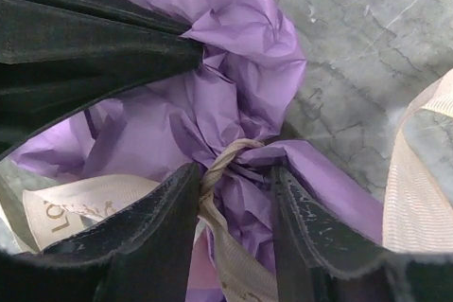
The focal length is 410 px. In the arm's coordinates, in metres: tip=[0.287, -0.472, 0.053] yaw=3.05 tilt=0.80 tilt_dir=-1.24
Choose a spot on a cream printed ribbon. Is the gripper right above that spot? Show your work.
Cream printed ribbon: at (212, 180)
Going straight down, the gripper lands at: (234, 174)
Gap right in the picture ≈ -0.006 m
Gap up in the picture ≈ -0.001 m
Picture right, in the arm's axes = (cos(yaw), sin(yaw)) = (cos(3.05), sin(3.05)) = (-0.996, 0.091)
Picture up, in the arm's axes = (-sin(yaw), cos(yaw)) = (-0.091, -0.996)
Move = gap right × picture right + gap up × picture up = -0.006 × (-0.996, 0.091) + (-0.001) × (-0.091, -0.996) = (0.006, 0.000) m
Goal = tip + move = (0.287, -0.472) + (0.006, 0.000) = (0.293, -0.472) m
Distance to move = √(0.006² + 0.000²) = 0.006 m
Lined up (within 0.02 m)? 0.006 < 0.02, so yes
